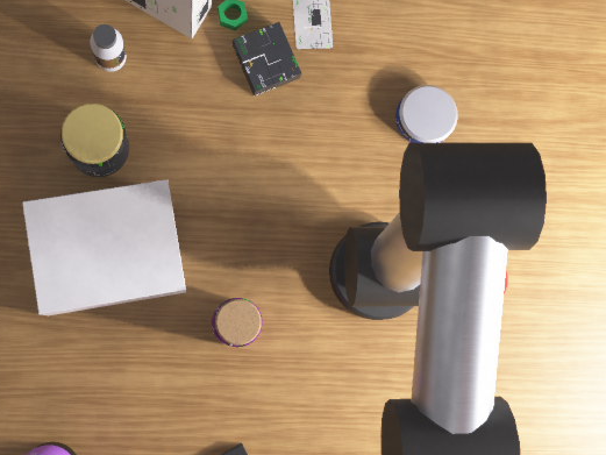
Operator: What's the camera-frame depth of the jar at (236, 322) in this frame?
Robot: About 1.21 m
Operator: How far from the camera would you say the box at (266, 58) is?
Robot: About 1.35 m
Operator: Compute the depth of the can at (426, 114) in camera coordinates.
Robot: About 1.36 m
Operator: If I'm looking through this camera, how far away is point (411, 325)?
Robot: About 1.36 m
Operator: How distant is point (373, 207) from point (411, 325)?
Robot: About 0.18 m
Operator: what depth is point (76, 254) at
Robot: About 1.23 m
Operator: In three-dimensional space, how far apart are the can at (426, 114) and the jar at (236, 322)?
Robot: About 0.41 m
